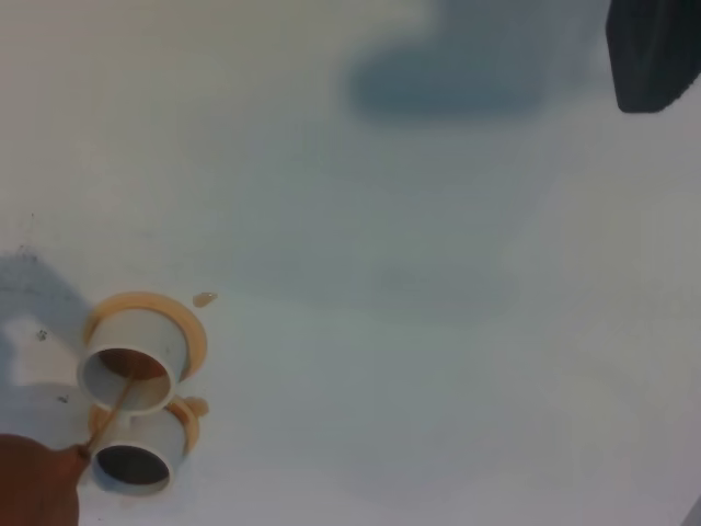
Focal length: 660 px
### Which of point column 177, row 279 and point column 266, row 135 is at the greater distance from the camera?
Point column 177, row 279

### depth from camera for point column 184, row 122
11.3 inches

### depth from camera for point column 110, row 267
13.0 inches

